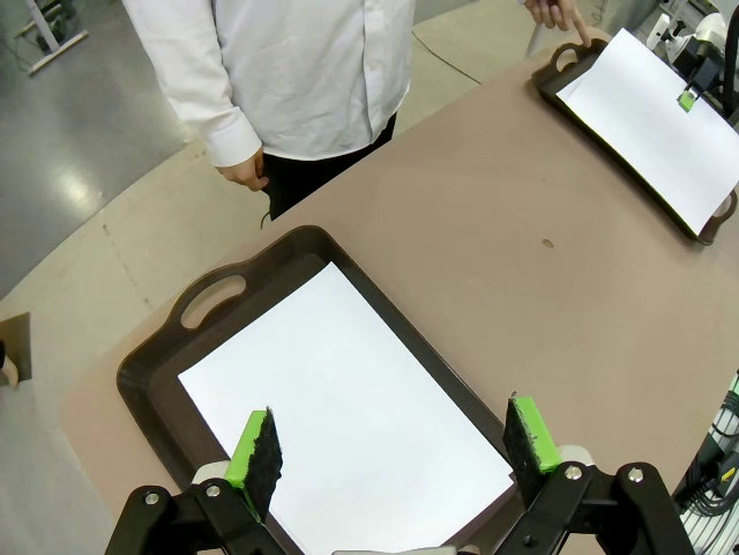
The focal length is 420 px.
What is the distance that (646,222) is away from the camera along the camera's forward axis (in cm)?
51.6

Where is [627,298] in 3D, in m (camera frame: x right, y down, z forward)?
(0.338, 0.023, 0.470)

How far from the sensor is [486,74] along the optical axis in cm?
181.7

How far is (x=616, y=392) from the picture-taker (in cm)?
42.5

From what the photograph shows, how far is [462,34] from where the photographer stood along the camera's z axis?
6.361 feet

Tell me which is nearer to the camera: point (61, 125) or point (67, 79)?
point (61, 125)

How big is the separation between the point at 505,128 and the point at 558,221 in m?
0.160

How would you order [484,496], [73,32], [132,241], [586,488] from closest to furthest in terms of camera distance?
[586,488] < [484,496] < [132,241] < [73,32]

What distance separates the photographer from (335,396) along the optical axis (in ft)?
1.345

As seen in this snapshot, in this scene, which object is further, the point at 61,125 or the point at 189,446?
the point at 61,125

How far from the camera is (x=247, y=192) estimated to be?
1.490 meters

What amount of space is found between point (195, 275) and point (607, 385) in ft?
4.231

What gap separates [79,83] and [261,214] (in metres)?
1.525

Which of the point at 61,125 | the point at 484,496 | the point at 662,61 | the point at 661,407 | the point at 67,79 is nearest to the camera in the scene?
the point at 484,496

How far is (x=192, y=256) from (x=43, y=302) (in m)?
0.685

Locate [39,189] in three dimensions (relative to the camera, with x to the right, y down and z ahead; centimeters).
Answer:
(-153.0, -42.8, 148.8)

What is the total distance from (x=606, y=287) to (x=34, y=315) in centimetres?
181.0

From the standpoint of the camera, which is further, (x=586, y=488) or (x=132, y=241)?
(x=132, y=241)

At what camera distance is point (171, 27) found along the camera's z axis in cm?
37.7

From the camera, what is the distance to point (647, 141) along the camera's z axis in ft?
1.713

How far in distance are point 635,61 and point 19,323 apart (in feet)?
6.704

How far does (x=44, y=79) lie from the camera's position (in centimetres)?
178.1

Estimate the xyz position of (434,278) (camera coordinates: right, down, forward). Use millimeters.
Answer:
(76, -3, 467)
